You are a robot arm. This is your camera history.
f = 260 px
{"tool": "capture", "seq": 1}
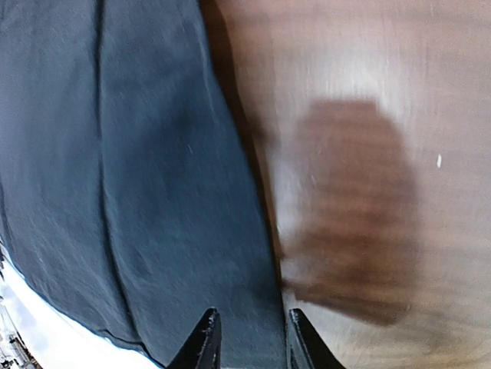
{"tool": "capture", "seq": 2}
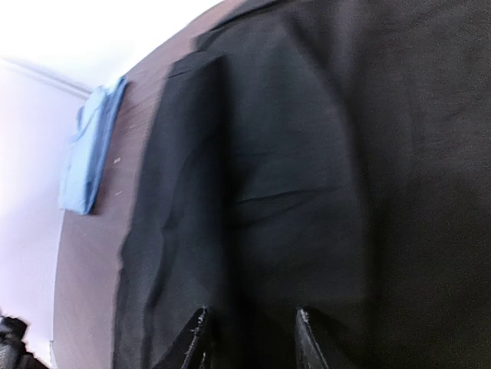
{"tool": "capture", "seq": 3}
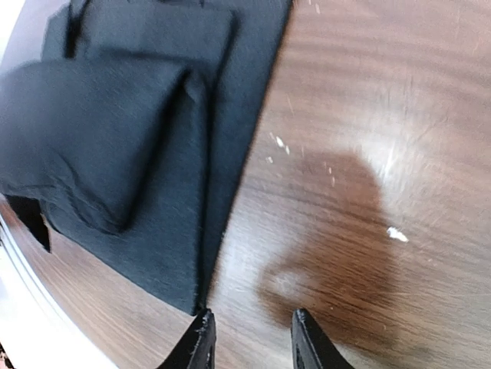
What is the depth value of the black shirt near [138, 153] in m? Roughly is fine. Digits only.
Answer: 0.12
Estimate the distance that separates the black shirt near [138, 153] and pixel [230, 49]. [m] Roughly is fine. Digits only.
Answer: 0.07
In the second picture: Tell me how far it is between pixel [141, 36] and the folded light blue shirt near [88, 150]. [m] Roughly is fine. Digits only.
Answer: 0.20
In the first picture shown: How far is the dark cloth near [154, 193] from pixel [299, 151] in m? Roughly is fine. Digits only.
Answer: 0.07
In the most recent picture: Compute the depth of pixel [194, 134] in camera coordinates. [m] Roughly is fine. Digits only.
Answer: 0.12
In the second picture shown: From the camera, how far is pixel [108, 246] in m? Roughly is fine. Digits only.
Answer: 0.26
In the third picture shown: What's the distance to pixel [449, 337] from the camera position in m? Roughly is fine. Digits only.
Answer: 0.08
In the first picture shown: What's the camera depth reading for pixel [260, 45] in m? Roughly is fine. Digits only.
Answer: 0.09
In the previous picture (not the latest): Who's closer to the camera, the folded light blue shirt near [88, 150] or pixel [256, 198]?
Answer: pixel [256, 198]
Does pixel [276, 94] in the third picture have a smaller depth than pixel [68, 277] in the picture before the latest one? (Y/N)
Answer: Y.
